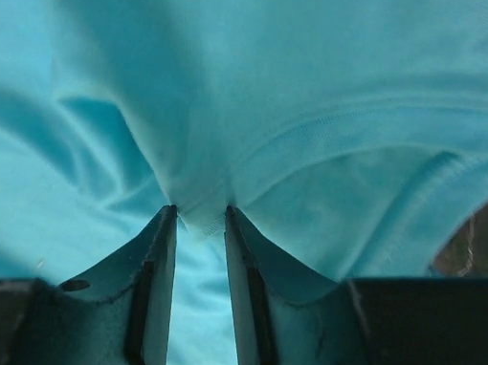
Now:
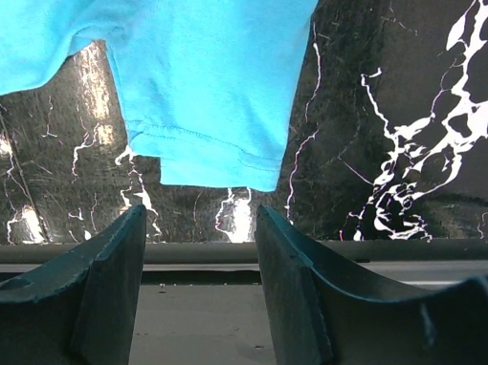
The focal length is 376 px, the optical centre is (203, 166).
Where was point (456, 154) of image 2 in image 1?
out of view
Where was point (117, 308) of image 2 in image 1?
on the gripper
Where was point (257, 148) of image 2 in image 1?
out of view
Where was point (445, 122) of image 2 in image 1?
out of view
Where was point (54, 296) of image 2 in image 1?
on the gripper
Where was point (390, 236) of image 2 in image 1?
out of view
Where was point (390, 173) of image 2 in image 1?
out of view
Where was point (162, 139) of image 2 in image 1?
out of view
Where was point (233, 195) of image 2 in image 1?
out of view
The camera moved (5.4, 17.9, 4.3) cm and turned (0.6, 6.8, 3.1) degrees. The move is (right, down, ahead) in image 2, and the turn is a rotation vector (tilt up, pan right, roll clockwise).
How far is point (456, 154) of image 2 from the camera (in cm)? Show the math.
In image 1: out of view, so can't triangulate
Depth by eye ≈ 22.1 cm
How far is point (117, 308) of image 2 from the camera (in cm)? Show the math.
In image 1: it moves with the camera, so can't triangulate
Depth by eye ≈ 10.1 cm
